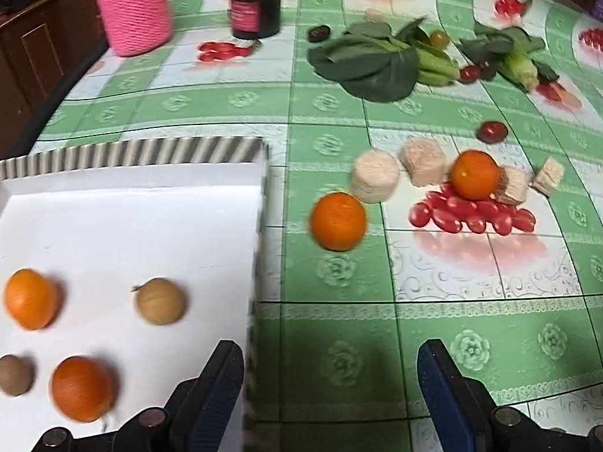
**Question:** Planning a pinch grasp: is the orange at (339,216) narrower than the 6 centimetres finger gap? Write 1 for yes and 0 for no.
**Answer:** 1

**Question:** Who's closer to the camera, the orange at (339,216) or the pink knitted jar?
**Answer:** The orange.

